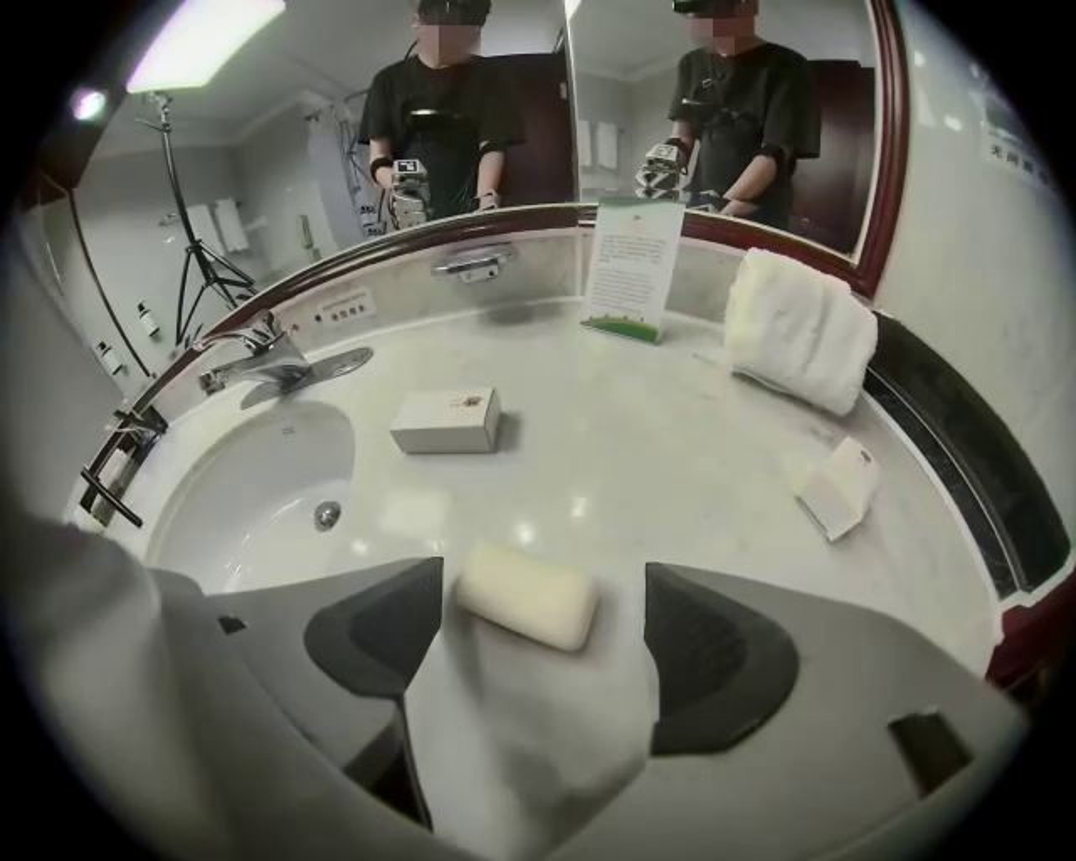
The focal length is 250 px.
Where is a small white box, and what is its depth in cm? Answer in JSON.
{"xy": [444, 422], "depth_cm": 15.0}
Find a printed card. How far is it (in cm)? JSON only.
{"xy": [634, 268], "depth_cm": 22.3}
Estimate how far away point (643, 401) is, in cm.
18.8
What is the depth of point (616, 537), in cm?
12.0
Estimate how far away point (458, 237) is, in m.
0.276
